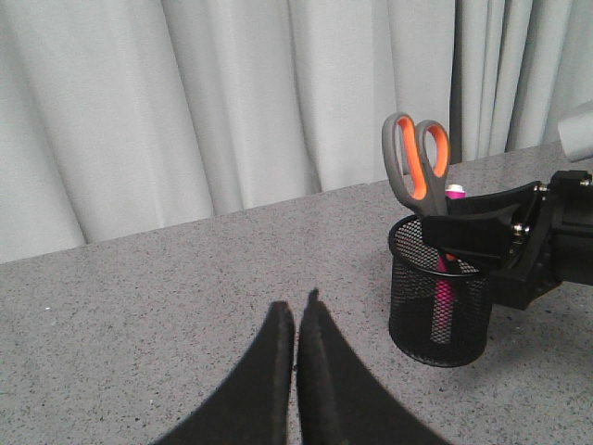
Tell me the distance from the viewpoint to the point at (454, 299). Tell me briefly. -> 33 cm, roughly.
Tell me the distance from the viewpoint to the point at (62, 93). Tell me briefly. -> 50 cm, roughly.
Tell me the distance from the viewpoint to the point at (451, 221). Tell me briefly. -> 30 cm, roughly.
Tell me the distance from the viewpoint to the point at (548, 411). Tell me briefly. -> 33 cm, roughly.
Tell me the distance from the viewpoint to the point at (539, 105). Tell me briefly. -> 71 cm, roughly.
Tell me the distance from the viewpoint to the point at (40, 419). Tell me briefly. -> 35 cm, roughly.
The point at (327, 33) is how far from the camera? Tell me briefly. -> 54 cm, roughly.
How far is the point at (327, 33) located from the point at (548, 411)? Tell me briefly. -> Somewhere around 43 cm.
